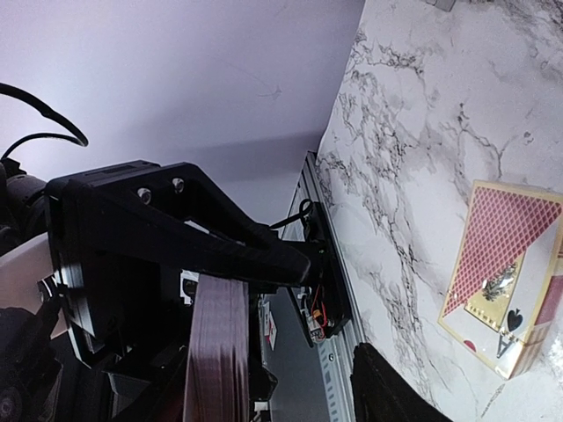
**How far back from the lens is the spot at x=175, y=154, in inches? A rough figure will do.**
21

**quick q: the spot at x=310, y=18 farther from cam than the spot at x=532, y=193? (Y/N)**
Y

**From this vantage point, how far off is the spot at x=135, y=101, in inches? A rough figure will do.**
18

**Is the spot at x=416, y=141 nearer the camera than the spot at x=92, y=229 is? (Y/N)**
N

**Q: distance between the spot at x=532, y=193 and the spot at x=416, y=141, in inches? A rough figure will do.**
5

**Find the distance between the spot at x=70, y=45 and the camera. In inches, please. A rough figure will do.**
14

